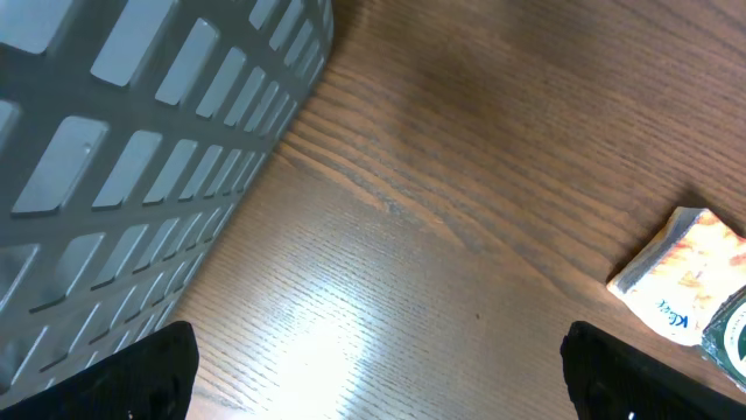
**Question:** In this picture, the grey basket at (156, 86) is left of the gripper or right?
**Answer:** Left, no doubt.

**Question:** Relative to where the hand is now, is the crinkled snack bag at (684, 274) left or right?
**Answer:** The crinkled snack bag at (684, 274)? right.

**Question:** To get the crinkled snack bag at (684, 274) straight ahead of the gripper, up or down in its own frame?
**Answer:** The gripper should go down.

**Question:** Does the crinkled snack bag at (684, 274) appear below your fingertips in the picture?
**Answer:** No.

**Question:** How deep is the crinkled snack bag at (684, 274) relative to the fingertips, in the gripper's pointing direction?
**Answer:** I'd say 12.1 cm.

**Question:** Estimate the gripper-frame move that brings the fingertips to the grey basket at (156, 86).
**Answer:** Shift 6.6 cm left, 5.6 cm up and 4.9 cm forward.

